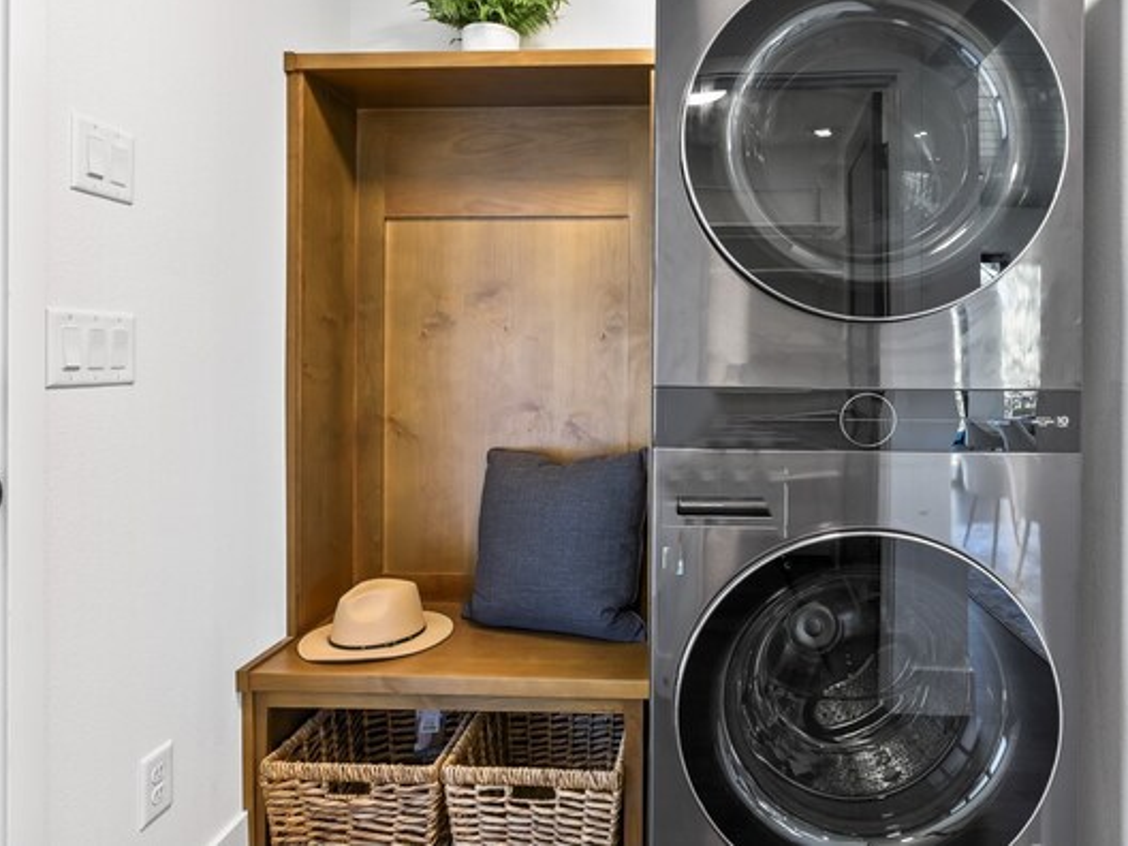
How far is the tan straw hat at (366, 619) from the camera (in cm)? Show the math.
Edges: (298, 640), (454, 628)
Physical span ≈ 32.6 cm
Span in pixels = √((454 − 298)² + (640 − 628)²) = 156 px
Focal length ≈ 840 px
Distance from the camera = focal length × physical span / span in pixels = 840 × 32.6 / 156 = 175.5 cm
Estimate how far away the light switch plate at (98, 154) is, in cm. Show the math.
Edges: (73, 117), (131, 204)
Physical span ≈ 15.5 cm
Span in pixels = √((131 − 73)² + (204 − 117)²) = 105 px
Distance from the camera = focal length × physical span / span in pixels = 840 × 15.5 / 105 = 124.0 cm
